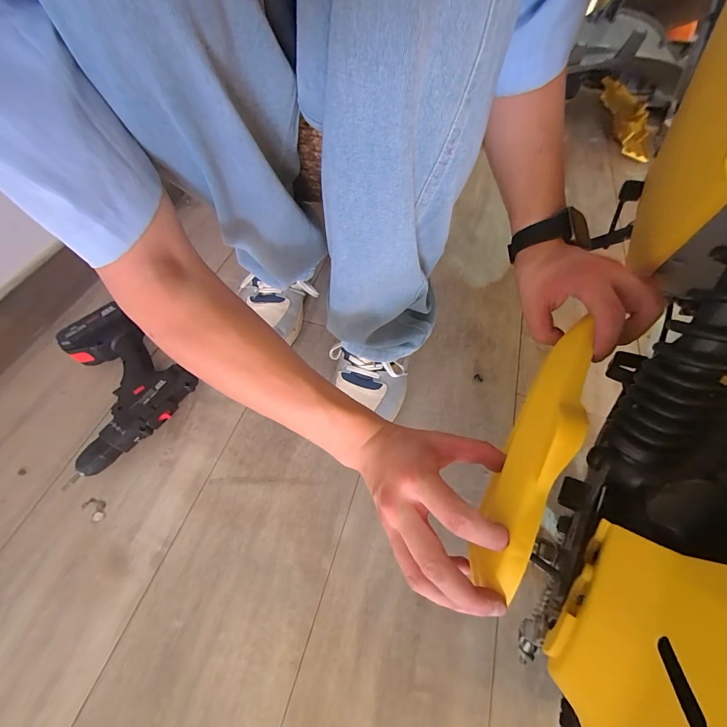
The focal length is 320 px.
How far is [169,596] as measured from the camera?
375mm

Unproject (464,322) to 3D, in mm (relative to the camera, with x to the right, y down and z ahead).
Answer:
(185, -75, 592)

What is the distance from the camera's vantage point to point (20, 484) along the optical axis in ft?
1.442

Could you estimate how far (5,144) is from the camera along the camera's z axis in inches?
6.94

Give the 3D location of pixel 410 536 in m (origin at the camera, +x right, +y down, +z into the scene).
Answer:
(0.033, 0.121, 0.226)

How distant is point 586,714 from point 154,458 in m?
0.510

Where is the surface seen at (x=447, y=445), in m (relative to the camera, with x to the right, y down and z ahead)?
(0.072, 0.071, 0.278)

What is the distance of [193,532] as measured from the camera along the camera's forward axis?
413 mm

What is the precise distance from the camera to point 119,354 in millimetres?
505

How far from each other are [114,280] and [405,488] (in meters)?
0.273

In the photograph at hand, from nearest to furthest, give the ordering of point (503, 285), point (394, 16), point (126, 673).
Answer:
point (394, 16), point (126, 673), point (503, 285)

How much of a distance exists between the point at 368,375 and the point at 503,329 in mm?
292

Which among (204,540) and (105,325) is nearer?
(204,540)

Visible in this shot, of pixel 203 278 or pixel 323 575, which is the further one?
pixel 323 575

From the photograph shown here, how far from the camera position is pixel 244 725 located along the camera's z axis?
0.324 m

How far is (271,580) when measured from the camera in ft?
1.267

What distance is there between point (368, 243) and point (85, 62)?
7.95 inches

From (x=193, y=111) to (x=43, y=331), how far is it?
0.573 meters

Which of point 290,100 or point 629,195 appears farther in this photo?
point 629,195

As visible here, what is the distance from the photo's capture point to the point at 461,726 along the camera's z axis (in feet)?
1.057

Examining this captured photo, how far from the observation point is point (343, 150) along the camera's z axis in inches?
9.07

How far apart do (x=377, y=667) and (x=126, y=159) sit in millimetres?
511

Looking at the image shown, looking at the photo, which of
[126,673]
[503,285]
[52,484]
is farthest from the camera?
[503,285]
